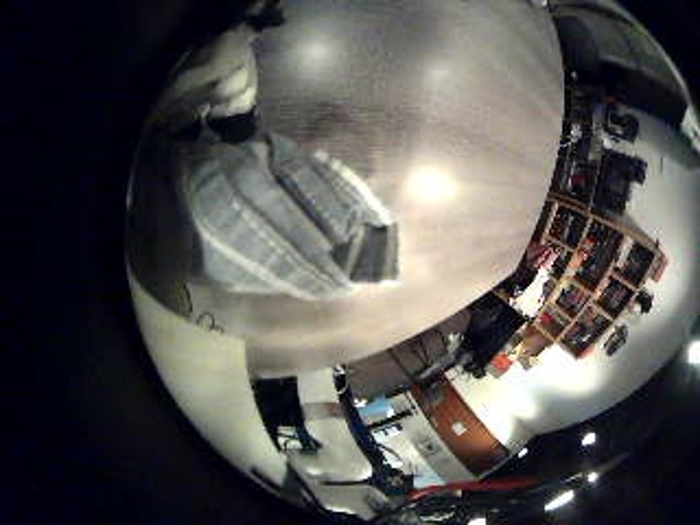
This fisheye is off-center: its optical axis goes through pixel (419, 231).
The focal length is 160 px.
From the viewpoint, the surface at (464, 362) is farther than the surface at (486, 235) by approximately 2.05 meters.
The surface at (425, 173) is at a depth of 0.16 meters.
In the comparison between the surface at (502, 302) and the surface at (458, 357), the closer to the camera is the surface at (502, 302).
